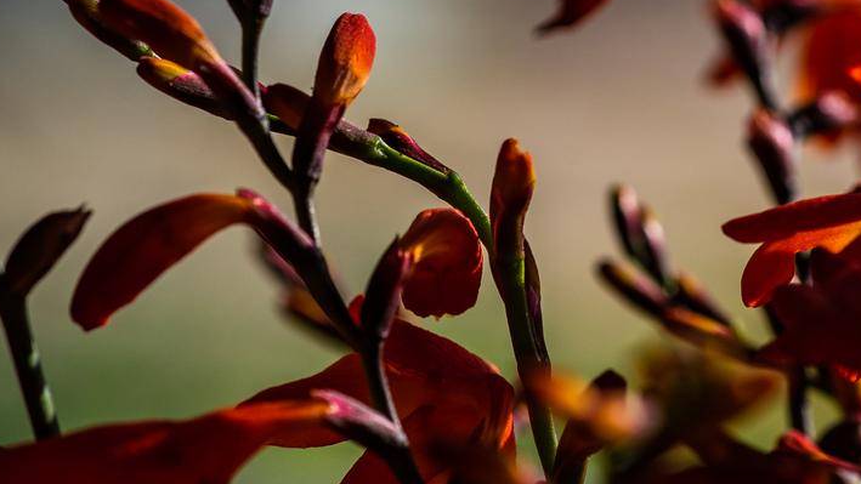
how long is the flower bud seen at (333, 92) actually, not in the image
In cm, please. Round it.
2

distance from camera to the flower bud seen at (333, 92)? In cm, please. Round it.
26

